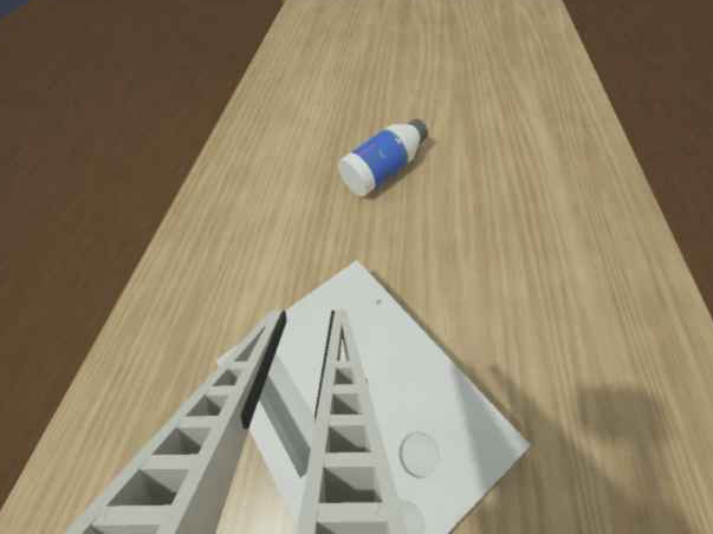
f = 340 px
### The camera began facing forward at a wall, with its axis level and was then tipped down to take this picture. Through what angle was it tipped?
57°

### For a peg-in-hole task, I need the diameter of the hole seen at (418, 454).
28 mm

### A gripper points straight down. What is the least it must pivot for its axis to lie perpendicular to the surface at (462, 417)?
0°

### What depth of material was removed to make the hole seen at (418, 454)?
5 mm

